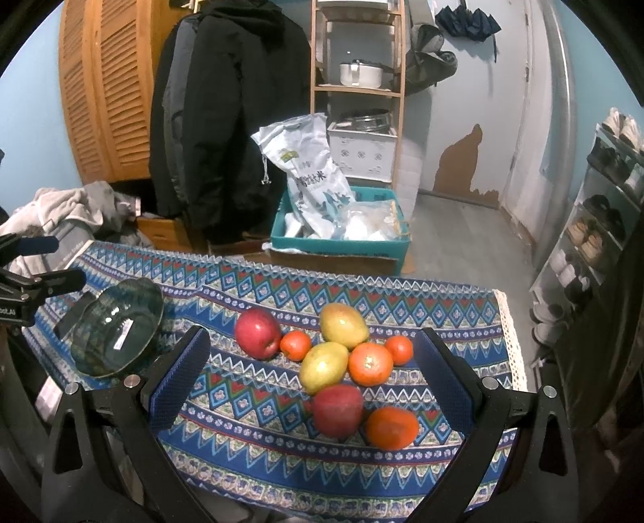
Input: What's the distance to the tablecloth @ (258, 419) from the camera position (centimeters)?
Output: Along the camera's viewing axis, the tablecloth @ (258, 419) is 28.3 centimeters out.
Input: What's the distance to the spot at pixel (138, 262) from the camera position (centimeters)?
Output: Along the camera's viewing axis, the spot at pixel (138, 262) is 51.0 centimeters out.
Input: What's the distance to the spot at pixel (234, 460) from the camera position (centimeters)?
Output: Along the camera's viewing axis, the spot at pixel (234, 460) is 22.6 centimeters out.
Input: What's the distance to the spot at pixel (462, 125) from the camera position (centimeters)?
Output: Along the camera's viewing axis, the spot at pixel (462, 125) is 118.2 centimeters out.
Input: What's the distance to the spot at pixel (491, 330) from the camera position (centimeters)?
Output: Along the camera's viewing axis, the spot at pixel (491, 330) is 34.8 centimeters out.
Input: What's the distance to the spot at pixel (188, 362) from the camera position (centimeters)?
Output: Along the camera's viewing axis, the spot at pixel (188, 362) is 8.6 centimeters out.
